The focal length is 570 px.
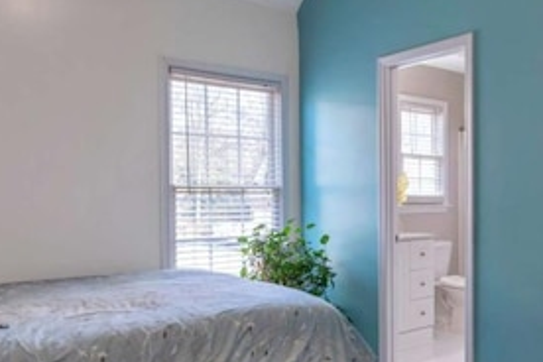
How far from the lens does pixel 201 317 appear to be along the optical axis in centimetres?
212

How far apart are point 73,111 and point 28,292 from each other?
1098 mm

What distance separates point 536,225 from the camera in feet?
8.95

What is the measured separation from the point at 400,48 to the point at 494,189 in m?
1.06

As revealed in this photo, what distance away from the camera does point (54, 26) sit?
3.31m

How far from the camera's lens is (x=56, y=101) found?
3.30 m

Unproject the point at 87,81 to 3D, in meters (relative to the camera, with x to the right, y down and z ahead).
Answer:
(-1.06, -0.57, 3.41)

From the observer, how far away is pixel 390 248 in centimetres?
359

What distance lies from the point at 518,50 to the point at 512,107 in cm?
28

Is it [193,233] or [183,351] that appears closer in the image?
[183,351]

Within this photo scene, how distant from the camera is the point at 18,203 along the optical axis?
317cm

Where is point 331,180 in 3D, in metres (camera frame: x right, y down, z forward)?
(0.43, 0.00, 3.96)

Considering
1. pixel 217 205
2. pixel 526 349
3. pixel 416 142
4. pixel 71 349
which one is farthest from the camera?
pixel 416 142

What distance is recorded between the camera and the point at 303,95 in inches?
167

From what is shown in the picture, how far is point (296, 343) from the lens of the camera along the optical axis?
230 cm

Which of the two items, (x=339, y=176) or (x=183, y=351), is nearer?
(x=183, y=351)

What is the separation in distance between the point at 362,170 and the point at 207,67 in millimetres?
1230

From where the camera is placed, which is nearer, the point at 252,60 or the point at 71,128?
the point at 71,128

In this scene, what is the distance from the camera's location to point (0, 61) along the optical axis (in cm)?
314

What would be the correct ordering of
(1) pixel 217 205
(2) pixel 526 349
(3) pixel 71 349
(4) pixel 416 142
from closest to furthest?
1. (3) pixel 71 349
2. (2) pixel 526 349
3. (1) pixel 217 205
4. (4) pixel 416 142

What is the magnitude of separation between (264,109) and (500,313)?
2169 millimetres

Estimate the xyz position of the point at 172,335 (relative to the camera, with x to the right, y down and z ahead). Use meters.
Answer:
(-0.35, 0.55, 2.02)

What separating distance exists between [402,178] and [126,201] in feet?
7.78
